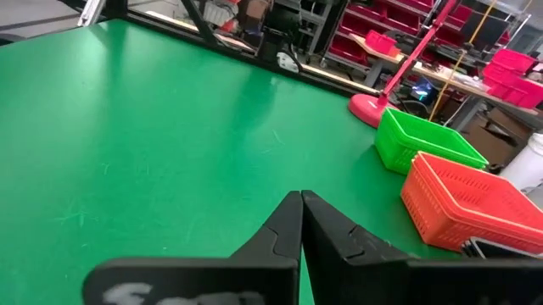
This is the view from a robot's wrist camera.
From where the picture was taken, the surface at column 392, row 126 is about 17 inches away.
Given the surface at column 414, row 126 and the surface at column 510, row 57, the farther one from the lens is the surface at column 510, row 57.
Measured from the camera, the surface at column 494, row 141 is 127 inches away.
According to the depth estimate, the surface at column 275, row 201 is 12 inches from the camera.
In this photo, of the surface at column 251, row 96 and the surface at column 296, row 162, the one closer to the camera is the surface at column 296, row 162.
